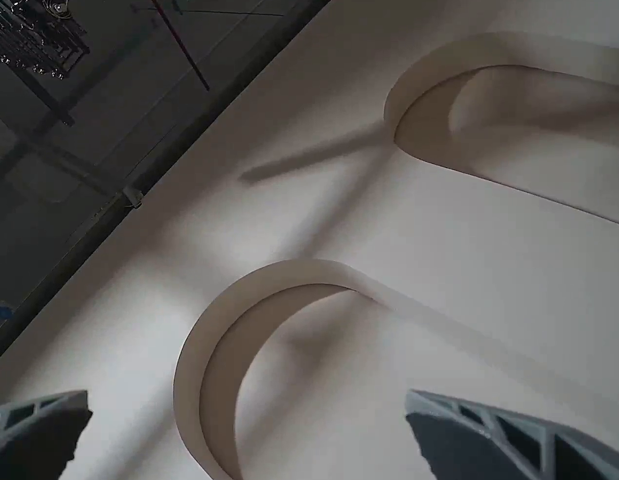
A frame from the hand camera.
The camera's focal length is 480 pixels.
Compute the norm of the vector from the surface at (467, 325) to the surface at (108, 249).
Answer: 1.60m
Please tell me the depth of the surface at (606, 244) as seen from the camera.
Answer: 1.36m
How much further away from here is the surface at (329, 312) than the surface at (467, 325)?
Answer: 0.39m
I need the actual distance from the surface at (301, 296) to the surface at (329, 312), not the on-screen one.
Answer: 0.14m
Distance of the surface at (378, 332) from the lens?
Answer: 1.64m
